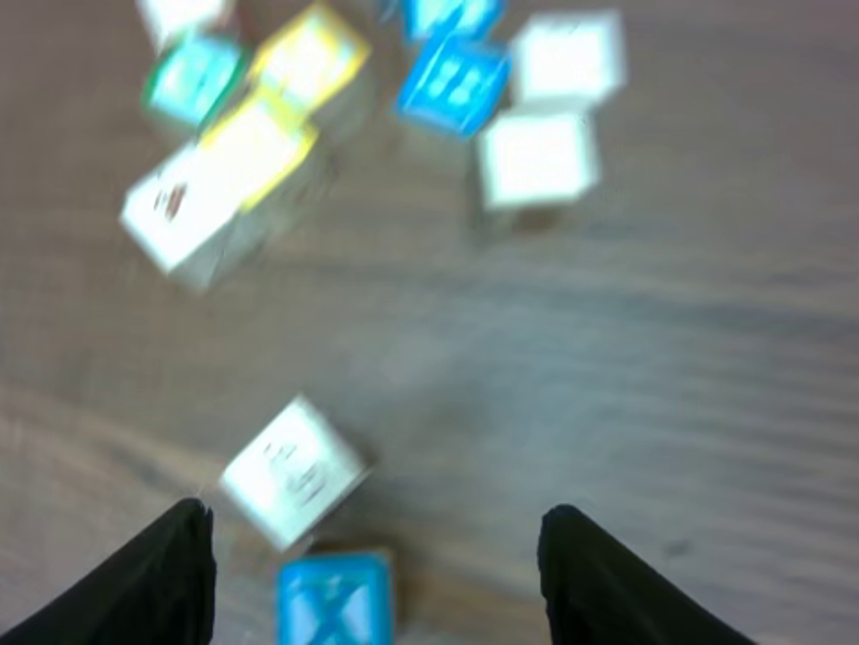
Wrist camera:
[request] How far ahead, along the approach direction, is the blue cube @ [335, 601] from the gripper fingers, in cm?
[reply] 4.0
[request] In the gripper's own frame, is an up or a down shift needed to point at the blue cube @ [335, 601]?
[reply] down
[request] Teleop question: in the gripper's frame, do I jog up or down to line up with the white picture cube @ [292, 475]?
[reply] down
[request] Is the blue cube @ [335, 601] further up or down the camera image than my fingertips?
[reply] down
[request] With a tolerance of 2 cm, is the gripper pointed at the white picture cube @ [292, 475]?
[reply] no
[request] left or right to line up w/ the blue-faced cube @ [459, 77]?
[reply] right
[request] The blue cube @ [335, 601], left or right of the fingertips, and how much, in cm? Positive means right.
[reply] -1.6
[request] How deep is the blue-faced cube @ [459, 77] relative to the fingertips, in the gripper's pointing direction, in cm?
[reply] 13.9
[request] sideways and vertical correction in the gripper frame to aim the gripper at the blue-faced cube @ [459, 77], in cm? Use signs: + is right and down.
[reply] 2.2, -6.4
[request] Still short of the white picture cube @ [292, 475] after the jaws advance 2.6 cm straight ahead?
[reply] yes
